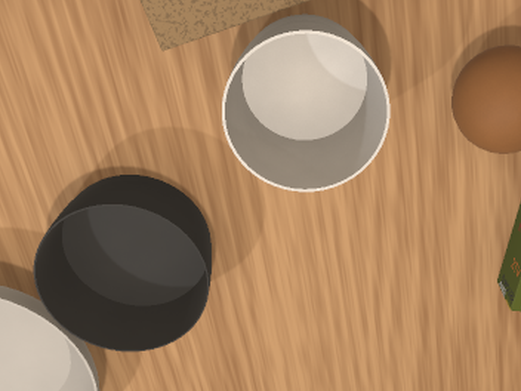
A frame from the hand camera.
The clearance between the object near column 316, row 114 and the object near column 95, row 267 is 7 cm.
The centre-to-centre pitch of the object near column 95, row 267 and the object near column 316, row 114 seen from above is 17 cm.
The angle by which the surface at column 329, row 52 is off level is 0 degrees.
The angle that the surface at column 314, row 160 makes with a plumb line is 6 degrees.
